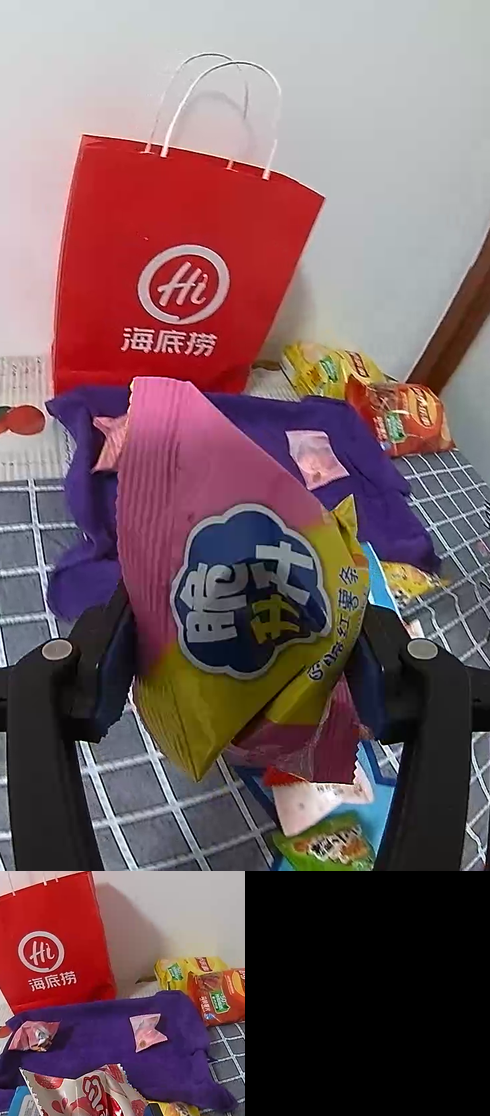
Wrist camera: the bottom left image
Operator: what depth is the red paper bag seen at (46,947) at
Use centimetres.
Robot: 41.6
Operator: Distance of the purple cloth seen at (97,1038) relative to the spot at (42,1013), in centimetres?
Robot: 13.3
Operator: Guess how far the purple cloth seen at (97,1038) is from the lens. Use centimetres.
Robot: 43.0
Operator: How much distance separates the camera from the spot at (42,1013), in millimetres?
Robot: 476
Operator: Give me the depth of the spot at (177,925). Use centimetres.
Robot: 55.4
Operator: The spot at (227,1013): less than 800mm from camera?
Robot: yes
